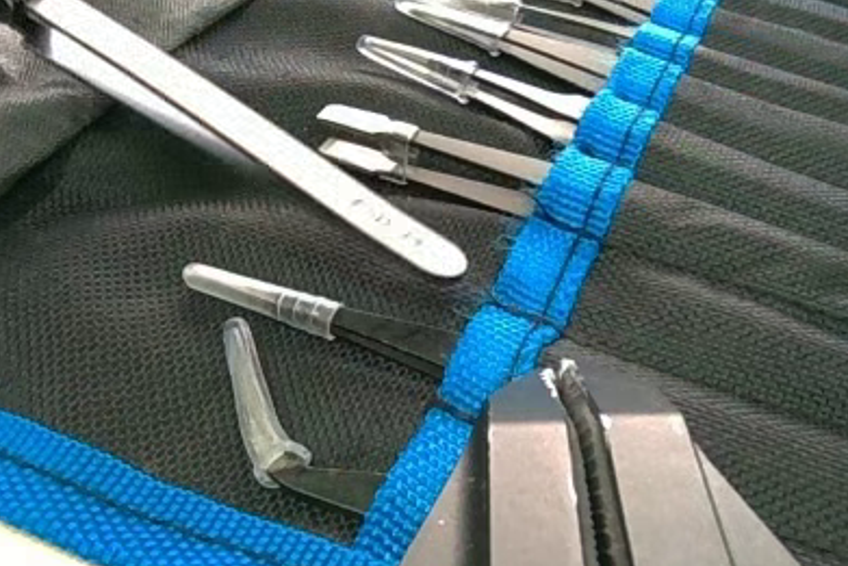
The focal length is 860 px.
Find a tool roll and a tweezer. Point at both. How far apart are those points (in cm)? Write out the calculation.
Tool roll: pixel (827, 217), depth ≈ 15.4 cm
Tweezer: pixel (450, 76), depth ≈ 17.4 cm
Gap in the image plane ≈ 7.6 cm
Depth gap = 17.4 - 15.4 = 2.0 cm
Total distance = sqrt(gap in the image plane^2 + depth gap^2) = sqrt(7.6^2 + 2.0^2) = 7.9 cm
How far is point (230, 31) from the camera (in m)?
0.182
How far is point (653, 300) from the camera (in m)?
0.137
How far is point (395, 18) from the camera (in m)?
0.186
